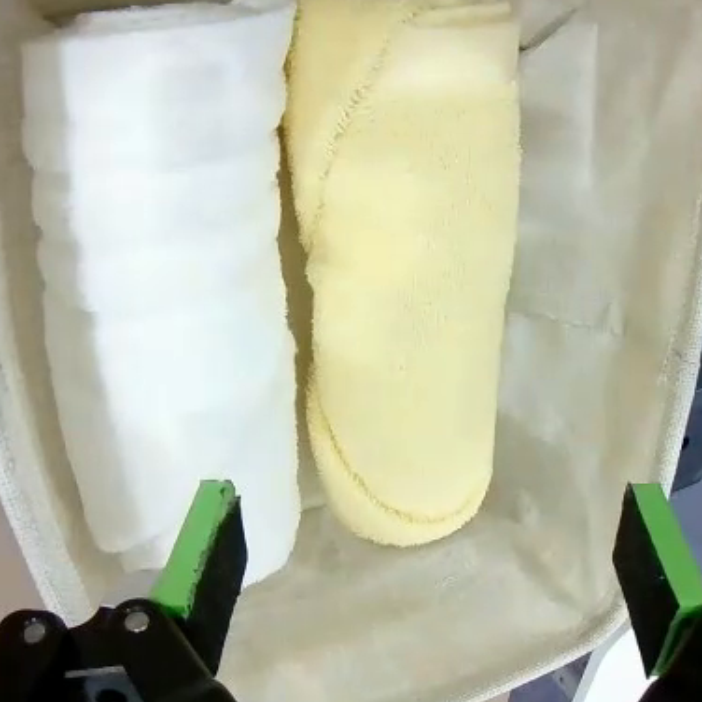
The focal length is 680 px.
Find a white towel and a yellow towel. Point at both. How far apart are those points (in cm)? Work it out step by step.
White towel: pixel (154, 105), depth ≈ 15.4 cm
Yellow towel: pixel (402, 118), depth ≈ 19.1 cm
Offset in the image plane ≈ 6.2 cm
Depth offset = 19.1 - 15.4 = 3.7 cm
Straight-line distance = sqrt(offset in the image plane^2 + depth offset^2) = sqrt(6.2^2 + 3.7^2) = 7.2 cm
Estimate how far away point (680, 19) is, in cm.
19.6
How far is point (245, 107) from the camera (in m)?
0.17
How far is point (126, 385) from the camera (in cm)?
18.7
